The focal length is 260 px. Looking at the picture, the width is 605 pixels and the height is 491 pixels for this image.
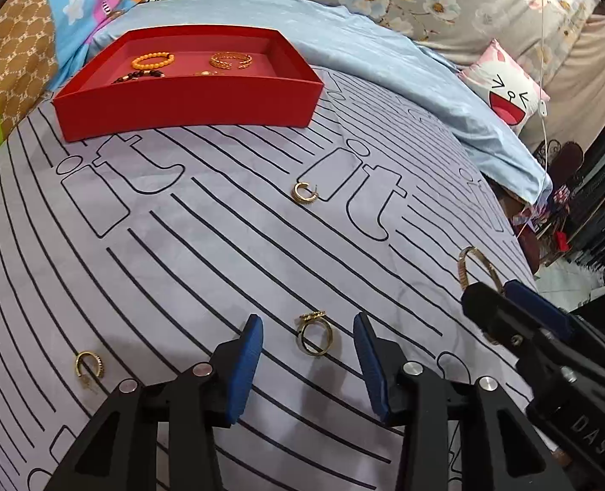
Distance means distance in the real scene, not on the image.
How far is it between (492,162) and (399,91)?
1.007 feet

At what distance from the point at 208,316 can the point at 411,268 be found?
141mm

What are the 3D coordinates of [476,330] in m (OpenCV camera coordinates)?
(0.139, 0.068, 0.167)

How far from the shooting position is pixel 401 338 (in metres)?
0.148

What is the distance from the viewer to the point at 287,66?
270 millimetres

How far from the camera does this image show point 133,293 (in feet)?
0.386

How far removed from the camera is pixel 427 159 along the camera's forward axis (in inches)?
11.02

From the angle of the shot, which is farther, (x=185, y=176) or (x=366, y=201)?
(x=366, y=201)

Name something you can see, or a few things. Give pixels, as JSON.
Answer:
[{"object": "gold ring", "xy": [314, 337]}]

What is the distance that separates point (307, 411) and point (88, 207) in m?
0.184

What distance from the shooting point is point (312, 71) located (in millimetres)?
212

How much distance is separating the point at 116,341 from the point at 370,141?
0.921ft

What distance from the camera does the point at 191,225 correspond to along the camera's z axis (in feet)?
0.486

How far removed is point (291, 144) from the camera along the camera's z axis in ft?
0.705

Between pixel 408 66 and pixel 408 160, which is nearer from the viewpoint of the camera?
pixel 408 160

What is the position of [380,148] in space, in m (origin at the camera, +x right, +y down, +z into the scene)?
(0.082, -0.103, 0.257)

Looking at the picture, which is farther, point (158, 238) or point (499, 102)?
point (499, 102)

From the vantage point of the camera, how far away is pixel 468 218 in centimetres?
23.8
